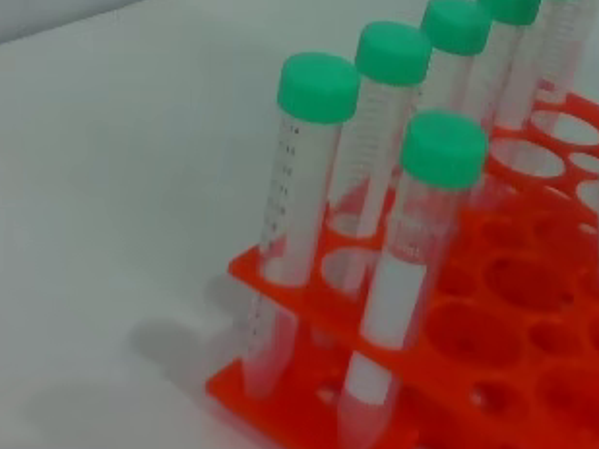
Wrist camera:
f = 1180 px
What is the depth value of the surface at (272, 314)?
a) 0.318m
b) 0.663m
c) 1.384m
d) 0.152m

a

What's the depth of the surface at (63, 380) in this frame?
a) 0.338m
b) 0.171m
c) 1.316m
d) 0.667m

a

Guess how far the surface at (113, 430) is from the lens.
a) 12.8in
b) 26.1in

a

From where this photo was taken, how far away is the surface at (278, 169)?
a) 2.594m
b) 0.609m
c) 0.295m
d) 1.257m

c

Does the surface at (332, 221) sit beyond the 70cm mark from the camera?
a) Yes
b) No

b

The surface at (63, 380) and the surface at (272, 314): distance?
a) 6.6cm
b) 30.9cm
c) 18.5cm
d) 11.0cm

a

